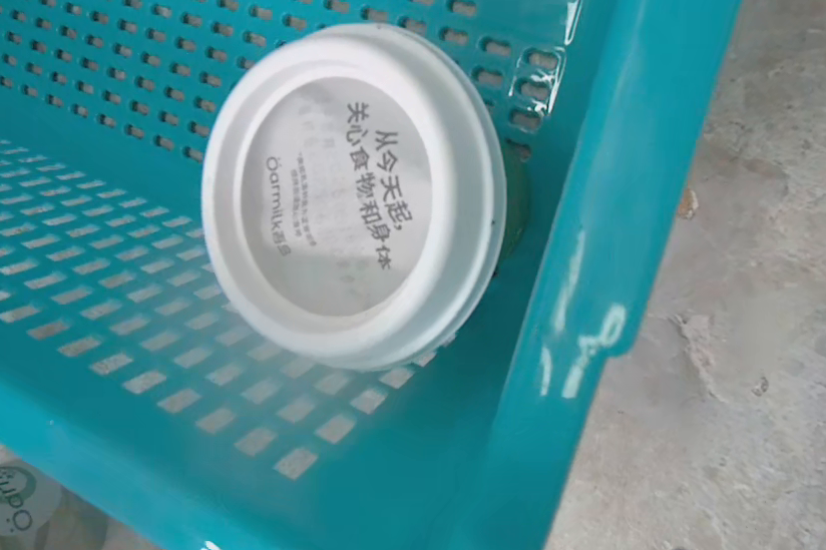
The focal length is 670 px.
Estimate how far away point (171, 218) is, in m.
0.242
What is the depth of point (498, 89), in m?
0.218
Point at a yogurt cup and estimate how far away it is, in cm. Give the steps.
Pixel: (355, 191)
Edge pixels: (204, 172), (507, 218)
Span in pixels = √((507 − 204)² + (218 − 172)²) = 306 px
Physical span ≈ 7.1 cm
Distance = focal length × physical span / span in pixels = 670 × 7.1 / 306 = 15.5 cm
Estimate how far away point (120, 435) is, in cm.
13.7
